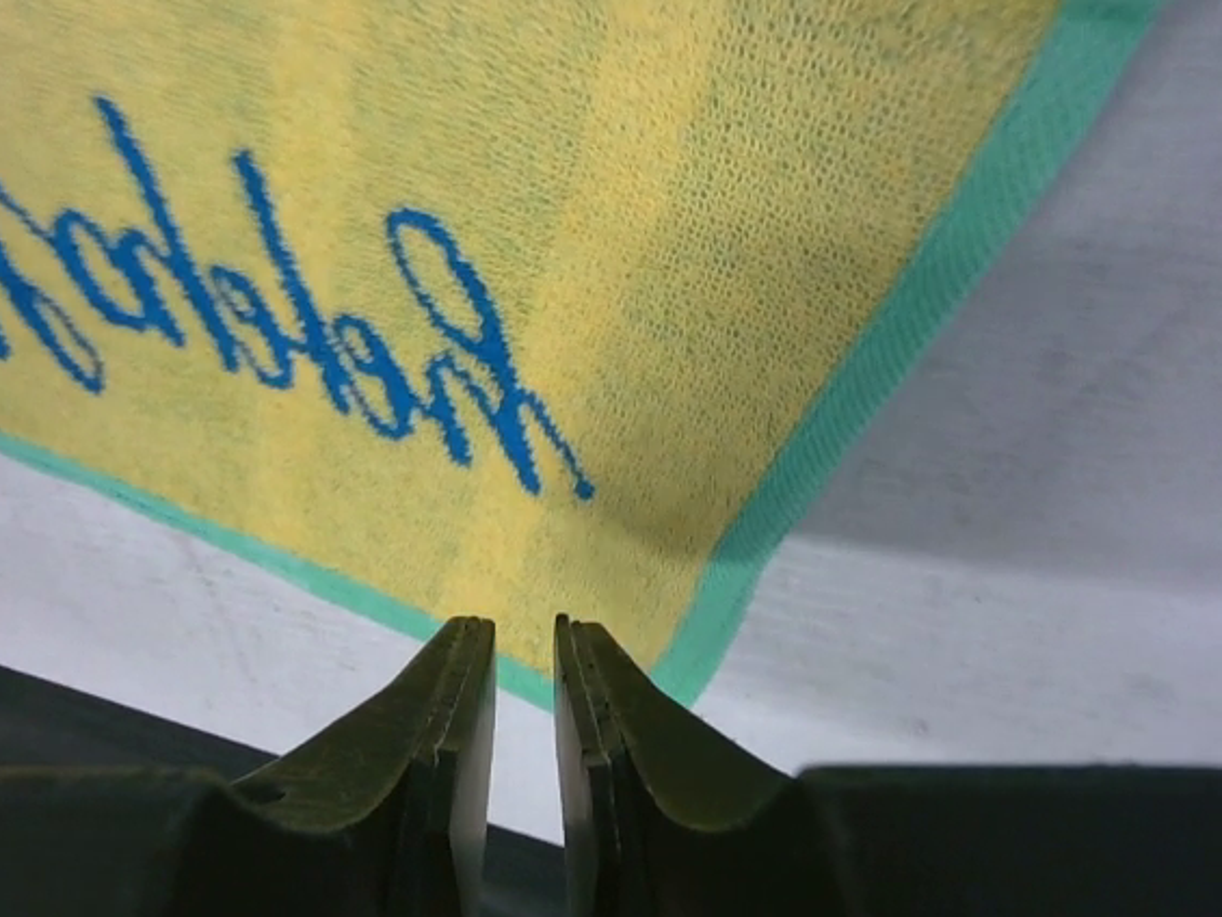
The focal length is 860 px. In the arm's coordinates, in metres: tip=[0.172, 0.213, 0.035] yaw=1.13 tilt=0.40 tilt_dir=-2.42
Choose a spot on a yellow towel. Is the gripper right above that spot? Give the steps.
Yellow towel: at (494, 308)
Going straight down, the gripper lands at: (570, 507)
Offset right in the picture ≈ -0.016 m
Offset up in the picture ≈ 0.041 m
Picture right, in the arm's axes = (cos(yaw), sin(yaw)) = (cos(1.13), sin(1.13)) = (0.427, 0.904)
Picture up, in the arm's axes = (-sin(yaw), cos(yaw)) = (-0.904, 0.427)
Move = offset right × picture right + offset up × picture up = -0.016 × (0.427, 0.904) + 0.041 × (-0.904, 0.427) = (-0.044, 0.003) m
Target = tip + move = (0.172, 0.213) + (-0.044, 0.003) = (0.128, 0.216) m
Distance to move = √((-0.044)² + 0.003²) = 0.044 m
Lined up (within 0.02 m)? 0.044 ≥ 0.02, so no
